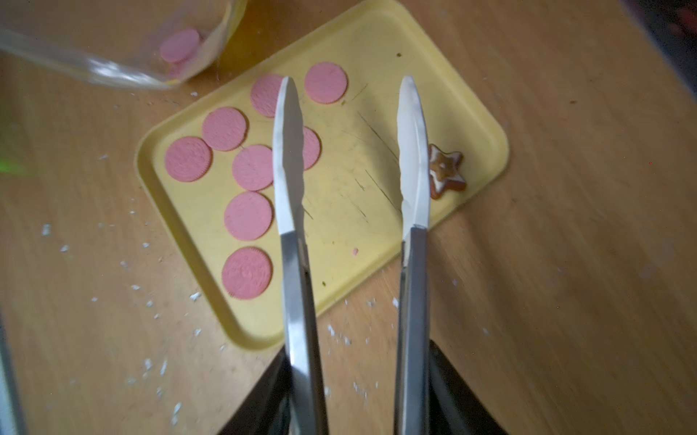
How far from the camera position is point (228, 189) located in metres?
0.23

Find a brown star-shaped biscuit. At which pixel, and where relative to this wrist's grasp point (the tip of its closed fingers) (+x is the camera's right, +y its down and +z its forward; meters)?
(444, 171), offset (0.084, -0.088, 0.130)

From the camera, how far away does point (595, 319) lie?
220mm

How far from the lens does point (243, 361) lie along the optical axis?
20.9cm

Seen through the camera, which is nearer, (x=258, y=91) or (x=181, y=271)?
(x=181, y=271)

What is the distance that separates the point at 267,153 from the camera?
0.774ft

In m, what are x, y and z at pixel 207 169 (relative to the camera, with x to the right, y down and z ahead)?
(-0.139, -0.041, 0.234)

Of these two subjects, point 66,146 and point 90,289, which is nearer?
point 90,289

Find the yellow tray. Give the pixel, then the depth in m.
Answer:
(376,56), 0.261 m

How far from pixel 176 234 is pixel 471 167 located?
282 millimetres

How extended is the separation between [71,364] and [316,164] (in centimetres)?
26.2

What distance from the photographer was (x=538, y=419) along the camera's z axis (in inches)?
8.05

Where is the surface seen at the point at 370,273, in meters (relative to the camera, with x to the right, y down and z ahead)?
(0.016, 0.048, 0.215)

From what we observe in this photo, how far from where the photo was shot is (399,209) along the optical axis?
23.3 centimetres

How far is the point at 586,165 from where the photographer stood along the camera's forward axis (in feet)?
0.81

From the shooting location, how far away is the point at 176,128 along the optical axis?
238mm

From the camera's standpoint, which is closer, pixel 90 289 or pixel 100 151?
pixel 90 289

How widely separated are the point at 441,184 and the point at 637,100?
9.48 inches

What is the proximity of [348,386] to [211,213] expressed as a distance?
0.619 ft
